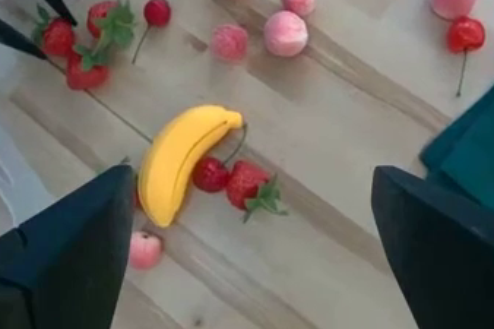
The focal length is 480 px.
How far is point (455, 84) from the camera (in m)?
0.34
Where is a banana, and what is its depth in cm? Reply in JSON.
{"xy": [192, 133], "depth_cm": 33.1}
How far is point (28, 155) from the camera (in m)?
0.38
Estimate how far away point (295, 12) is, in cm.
35.6
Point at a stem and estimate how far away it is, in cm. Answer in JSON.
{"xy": [234, 151], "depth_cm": 35.4}
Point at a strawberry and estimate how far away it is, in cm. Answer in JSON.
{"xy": [212, 174], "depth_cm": 33.3}
